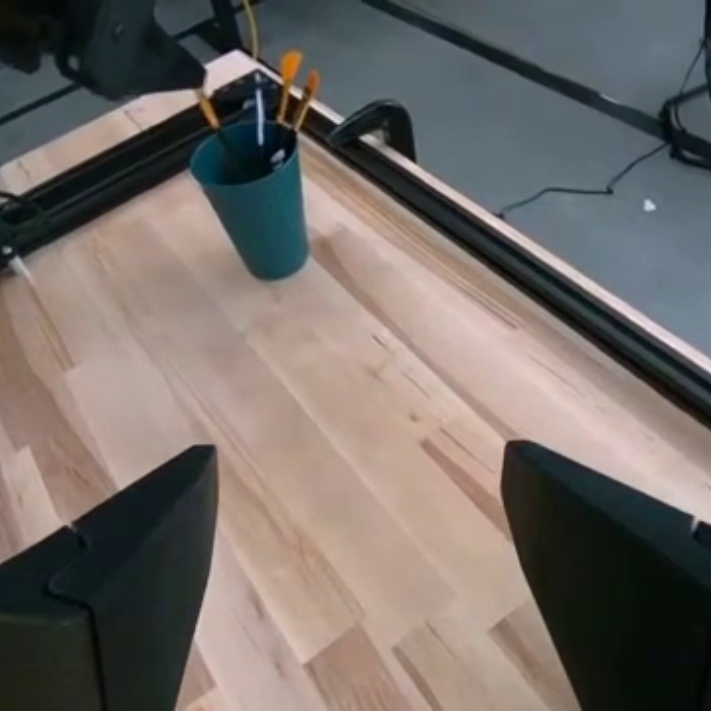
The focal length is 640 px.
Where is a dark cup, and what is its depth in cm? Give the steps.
Position in the image: (251, 190)
Opposite edges: (226, 127), (305, 261)
Size in pixels = sqrt((305 - 226)**2 + (261 - 127)**2) = 156 px
Actual size ~ 12.1 cm
Depth = focal length * actual size / size in pixels = 640 * 12.1 / 156 = 49.6 cm
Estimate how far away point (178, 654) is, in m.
0.08
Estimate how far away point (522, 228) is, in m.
1.73
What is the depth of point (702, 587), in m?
0.06
